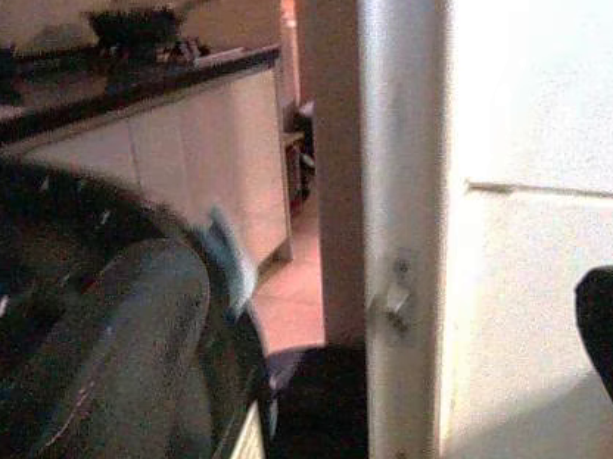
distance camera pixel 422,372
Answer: 14.9 in
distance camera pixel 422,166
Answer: 12.2 in
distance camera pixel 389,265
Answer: 13.6 in
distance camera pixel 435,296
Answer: 13.6 in
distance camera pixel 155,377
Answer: 3.2 in
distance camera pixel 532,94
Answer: 11.2 in
